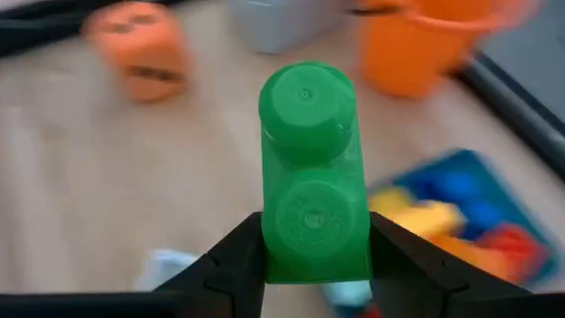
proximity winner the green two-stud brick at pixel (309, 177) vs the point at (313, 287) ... The green two-stud brick at pixel (309, 177).
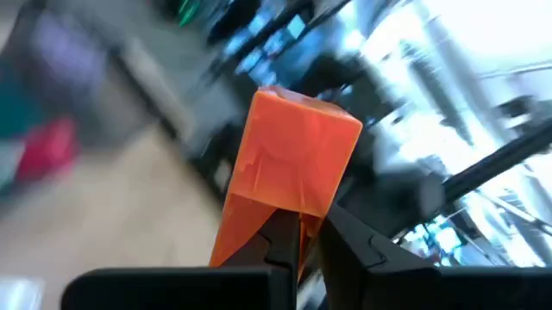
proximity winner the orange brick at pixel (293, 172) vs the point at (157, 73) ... The orange brick at pixel (293, 172).
